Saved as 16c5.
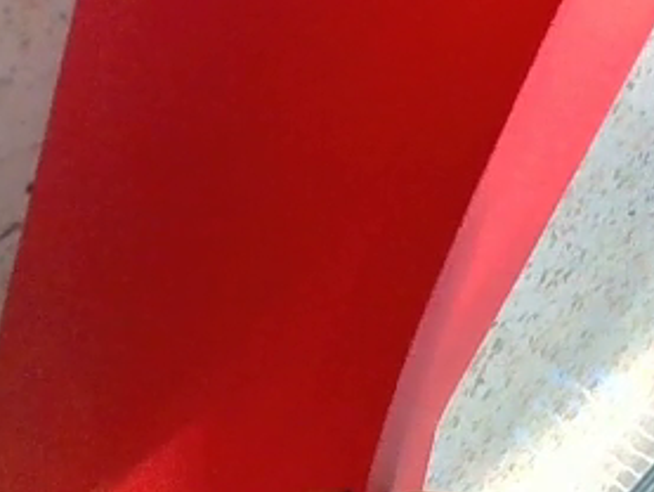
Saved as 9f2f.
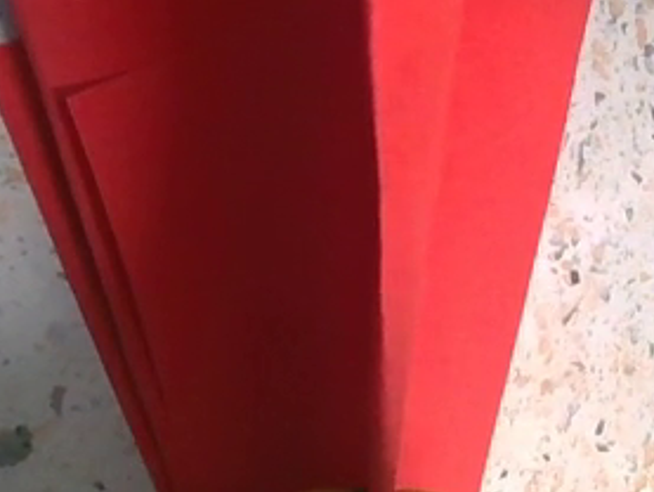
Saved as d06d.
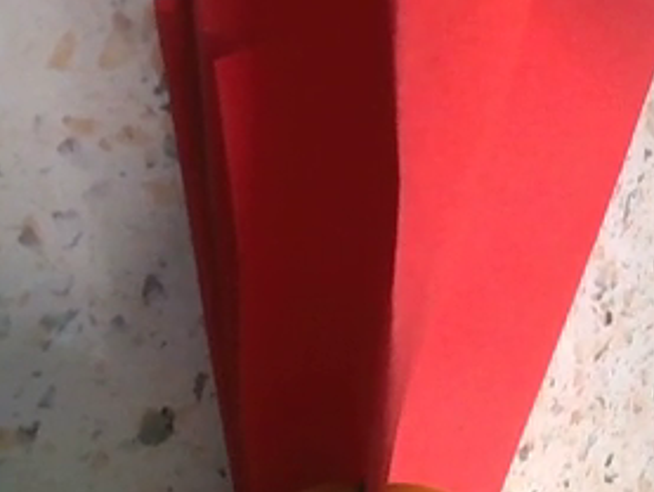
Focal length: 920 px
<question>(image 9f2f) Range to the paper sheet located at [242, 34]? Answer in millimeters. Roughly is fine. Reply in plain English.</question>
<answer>The paper sheet located at [242, 34] lies at roughly 85 millimetres from the camera.</answer>
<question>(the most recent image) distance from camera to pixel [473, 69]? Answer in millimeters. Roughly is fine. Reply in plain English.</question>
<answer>The camera sees pixel [473, 69] at a depth of 83 millimetres.</answer>
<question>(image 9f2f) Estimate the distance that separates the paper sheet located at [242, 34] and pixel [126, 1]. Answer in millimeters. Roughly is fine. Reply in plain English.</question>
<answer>The segment joining the paper sheet located at [242, 34] and pixel [126, 1] has a length of 11 millimetres.</answer>
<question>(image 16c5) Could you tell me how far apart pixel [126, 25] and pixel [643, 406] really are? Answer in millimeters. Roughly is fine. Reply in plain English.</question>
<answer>The segment joining pixel [126, 25] and pixel [643, 406] has a length of 354 millimetres.</answer>
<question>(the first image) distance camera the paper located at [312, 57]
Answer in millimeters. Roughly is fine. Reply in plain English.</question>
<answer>Seen from the camera, the paper located at [312, 57] lies at a depth of 66 millimetres.</answer>
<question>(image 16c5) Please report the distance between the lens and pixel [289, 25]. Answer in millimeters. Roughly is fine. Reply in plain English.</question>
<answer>The photo places pixel [289, 25] at a depth of 65 millimetres.</answer>
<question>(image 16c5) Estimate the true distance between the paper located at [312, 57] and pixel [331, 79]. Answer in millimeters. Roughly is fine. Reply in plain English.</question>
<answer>The distance separating the paper located at [312, 57] and pixel [331, 79] is roughly 2 millimetres.</answer>
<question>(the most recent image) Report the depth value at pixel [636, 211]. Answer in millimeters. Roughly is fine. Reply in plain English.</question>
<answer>Pixel [636, 211] is at a depth of 137 millimetres.</answer>
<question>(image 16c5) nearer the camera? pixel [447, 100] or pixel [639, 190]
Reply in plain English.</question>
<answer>Between pixel [447, 100] and pixel [639, 190], the one that comes first in depth is pixel [447, 100].</answer>
